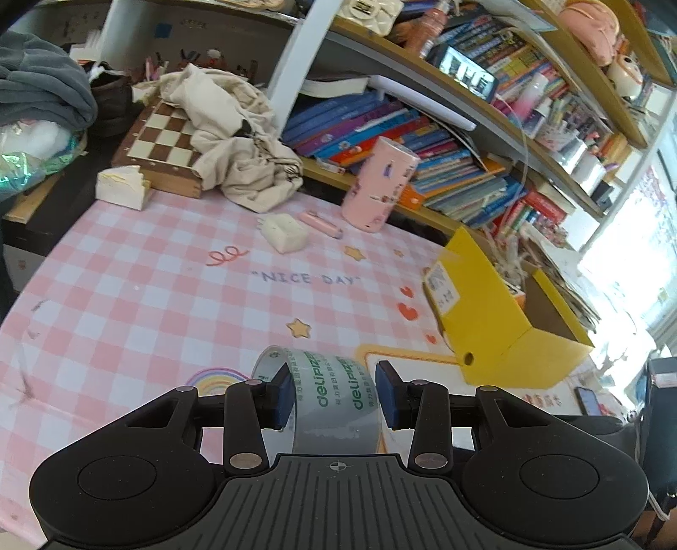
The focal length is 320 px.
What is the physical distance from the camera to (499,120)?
52.3cm

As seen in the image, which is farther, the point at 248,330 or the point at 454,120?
the point at 454,120

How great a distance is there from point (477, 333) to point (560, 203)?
687mm

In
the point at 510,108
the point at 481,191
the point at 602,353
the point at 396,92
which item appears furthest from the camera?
the point at 602,353

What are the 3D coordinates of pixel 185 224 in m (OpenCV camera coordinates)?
(-0.200, -0.089, 0.370)

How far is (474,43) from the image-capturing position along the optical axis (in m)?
0.468

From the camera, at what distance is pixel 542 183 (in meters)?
0.709

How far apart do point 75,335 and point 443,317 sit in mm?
465

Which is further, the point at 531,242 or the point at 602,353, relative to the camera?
the point at 602,353

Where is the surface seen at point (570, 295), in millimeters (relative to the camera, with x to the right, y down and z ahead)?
(556, 7, 616)

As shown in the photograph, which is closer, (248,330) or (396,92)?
(248,330)

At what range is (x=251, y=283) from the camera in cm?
34.8

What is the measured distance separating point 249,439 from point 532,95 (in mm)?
791

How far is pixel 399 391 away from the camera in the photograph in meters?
0.103

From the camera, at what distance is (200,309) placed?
29.1 cm

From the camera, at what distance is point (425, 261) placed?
23.50 inches

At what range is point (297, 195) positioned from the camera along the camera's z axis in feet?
1.830

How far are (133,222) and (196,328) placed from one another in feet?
0.597

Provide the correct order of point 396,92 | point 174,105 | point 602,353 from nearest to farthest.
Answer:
point 174,105 → point 396,92 → point 602,353

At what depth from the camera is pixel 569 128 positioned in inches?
20.62

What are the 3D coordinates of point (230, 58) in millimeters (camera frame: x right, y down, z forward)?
(-262, -558, 569)

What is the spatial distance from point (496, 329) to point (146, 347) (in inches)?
15.09

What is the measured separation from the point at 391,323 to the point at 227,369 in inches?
8.80
